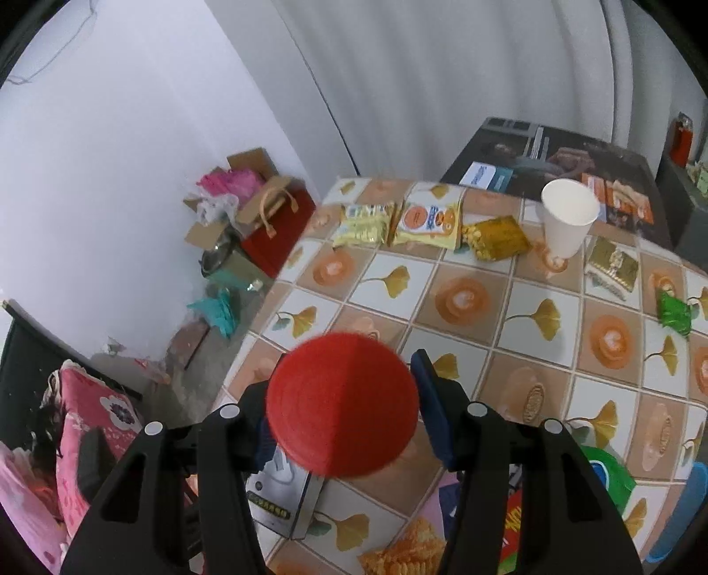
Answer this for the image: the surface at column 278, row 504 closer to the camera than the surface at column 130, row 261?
yep
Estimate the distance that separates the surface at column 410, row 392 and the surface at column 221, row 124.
approx. 53 inches
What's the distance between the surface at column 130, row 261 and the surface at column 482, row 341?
approx. 57 inches
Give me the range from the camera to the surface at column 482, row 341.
approx. 11 inches
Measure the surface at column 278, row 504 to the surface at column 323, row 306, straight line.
approx. 10 inches
